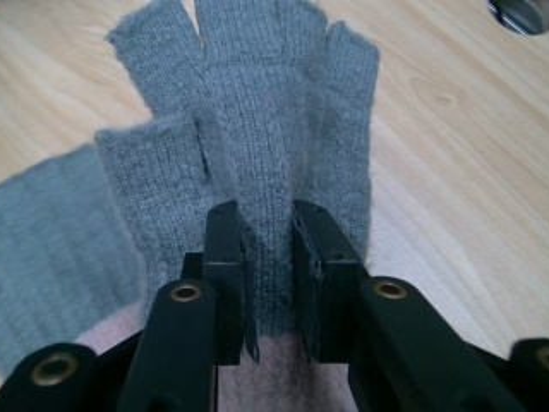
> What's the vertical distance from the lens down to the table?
The camera is at 21.0 cm.
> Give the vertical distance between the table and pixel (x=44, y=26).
Its height is 0.0 cm.
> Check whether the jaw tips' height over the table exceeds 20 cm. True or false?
False.
